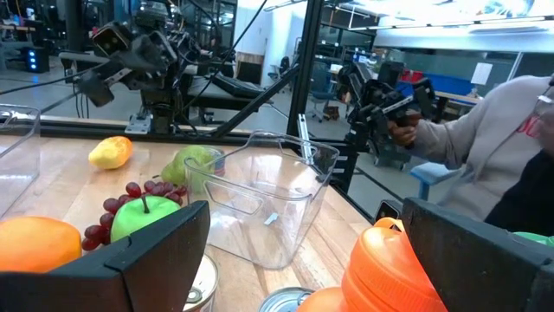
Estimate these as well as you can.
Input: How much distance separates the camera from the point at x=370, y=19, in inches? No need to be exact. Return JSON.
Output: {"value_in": 187}
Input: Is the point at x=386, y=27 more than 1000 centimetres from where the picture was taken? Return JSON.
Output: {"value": false}
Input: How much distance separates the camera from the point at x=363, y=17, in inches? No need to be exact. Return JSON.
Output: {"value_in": 188}
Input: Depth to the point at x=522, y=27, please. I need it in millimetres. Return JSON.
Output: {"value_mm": 3743}
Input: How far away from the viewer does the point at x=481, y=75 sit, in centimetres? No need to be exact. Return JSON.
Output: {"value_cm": 387}
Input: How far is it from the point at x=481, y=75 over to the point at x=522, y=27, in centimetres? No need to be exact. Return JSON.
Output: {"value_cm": 77}
